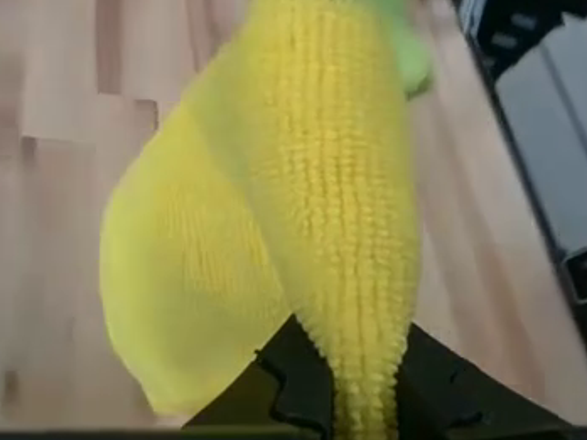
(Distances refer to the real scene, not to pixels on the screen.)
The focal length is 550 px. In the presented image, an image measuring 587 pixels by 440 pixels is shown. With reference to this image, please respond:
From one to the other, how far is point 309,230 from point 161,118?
330mm

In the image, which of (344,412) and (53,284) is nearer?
(344,412)

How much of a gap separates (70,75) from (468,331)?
1.140ft

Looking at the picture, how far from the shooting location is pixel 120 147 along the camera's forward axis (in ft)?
1.20

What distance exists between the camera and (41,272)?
305 mm

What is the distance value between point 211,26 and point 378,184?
41.0 centimetres

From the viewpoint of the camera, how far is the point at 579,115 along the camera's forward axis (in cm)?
230.6

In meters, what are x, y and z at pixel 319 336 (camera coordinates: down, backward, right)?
(0.017, -0.081, 0.004)

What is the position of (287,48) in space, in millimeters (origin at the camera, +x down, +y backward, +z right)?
(-28, -89, -1)

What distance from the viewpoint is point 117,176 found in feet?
1.16

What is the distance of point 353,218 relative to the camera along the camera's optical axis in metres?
0.08

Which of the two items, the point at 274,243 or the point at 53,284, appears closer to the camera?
the point at 274,243

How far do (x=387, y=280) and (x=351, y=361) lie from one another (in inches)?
0.53

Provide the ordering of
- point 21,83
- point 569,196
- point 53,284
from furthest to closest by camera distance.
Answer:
point 569,196 > point 21,83 > point 53,284

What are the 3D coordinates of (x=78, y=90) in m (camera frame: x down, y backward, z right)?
(-0.088, -0.371, -0.146)

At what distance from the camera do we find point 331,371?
0.239 ft

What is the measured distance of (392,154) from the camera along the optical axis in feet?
0.29

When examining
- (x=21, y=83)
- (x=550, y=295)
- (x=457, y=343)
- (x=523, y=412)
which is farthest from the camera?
(x=550, y=295)

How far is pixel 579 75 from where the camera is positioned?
247.2 centimetres

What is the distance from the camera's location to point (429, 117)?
0.53 metres

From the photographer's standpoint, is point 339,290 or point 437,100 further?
point 437,100

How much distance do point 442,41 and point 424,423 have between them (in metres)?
0.60

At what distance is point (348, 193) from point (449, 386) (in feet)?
0.10
